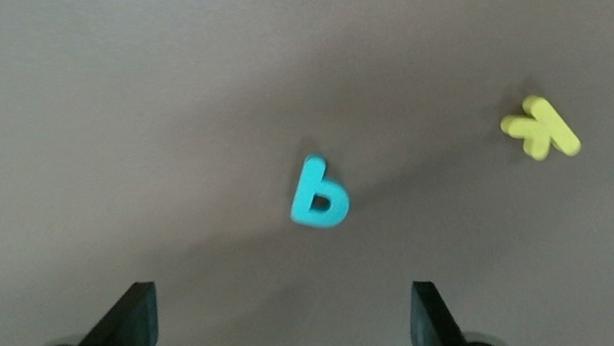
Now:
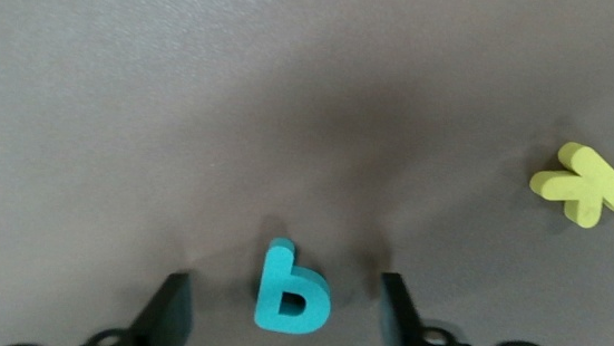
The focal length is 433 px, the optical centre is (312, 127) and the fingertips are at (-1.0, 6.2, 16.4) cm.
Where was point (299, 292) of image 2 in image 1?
[326, 195]
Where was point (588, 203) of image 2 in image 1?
[540, 141]
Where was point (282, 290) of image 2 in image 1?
[313, 193]
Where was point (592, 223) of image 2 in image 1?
[542, 157]
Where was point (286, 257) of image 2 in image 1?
[319, 168]
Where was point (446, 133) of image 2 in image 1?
[443, 84]
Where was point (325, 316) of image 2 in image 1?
[345, 214]
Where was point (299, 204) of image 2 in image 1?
[329, 129]
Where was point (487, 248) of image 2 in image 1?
[465, 171]
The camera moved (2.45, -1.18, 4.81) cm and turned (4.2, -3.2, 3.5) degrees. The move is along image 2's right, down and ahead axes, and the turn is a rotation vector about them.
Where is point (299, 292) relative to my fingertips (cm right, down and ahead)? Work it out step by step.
Match in image 1: (326, 195)
Lens distortion: small
With the camera's turn undone = (326, 195) rotated by (-4.2, 3.2, -3.5) degrees = (356, 227)
Shift in y = 227 - 292 = -65 px
Pixels from centre = 227 - 127 = 100 px
Depth = (focal length × move down - pixels from centre × move ahead) / shift = (433 × (-1.18) - 100 × 4.81) / (-65) = (-510.94 - 481) / (-65) = -991.94 / (-65) = 15.3 cm
Right of the camera = (x - centre x) × depth / focal length = (299 - 312) × 15.3 / 433 = -0.5 cm
Down from the camera = (y - centre y) × depth / focal length = (292 - 127) × 15.3 / 433 = 5.8 cm
From the fingertips = (right, down, depth) - fingertips = (-0.5, 5.8, 15.3) - (-1.0, 6.2, 16.4) = (0.5, -0.4, -1.1) cm
Would closing now pinch that exact spot? yes
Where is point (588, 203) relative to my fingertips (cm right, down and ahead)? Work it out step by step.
Match in image 1: (540, 141)
Lens distortion: small
With the camera's turn undone = (540, 141) rotated by (-4.2, 3.2, -3.5) degrees = (574, 159)
Shift in y = 159 - 203 = -44 px
Pixels from centre = 159 - 127 = 32 px
Depth = (focal length × move down - pixels from centre × move ahead) / shift = (433 × (-1.18) - 32 × 4.81) / (-44) = (-510.94 - 153.92) / (-44) = -664.86 / (-44) = 15.1 cm
Right of the camera ≈ 9.8 cm
Down from the camera ≈ 2.7 cm
From the fingertips = (right, down, depth) - fingertips = (9.8, 2.7, 15.1) - (-1.0, 6.2, 16.4) = (10.8, -3.5, -1.3) cm
Would closing now pinch that exact spot? no
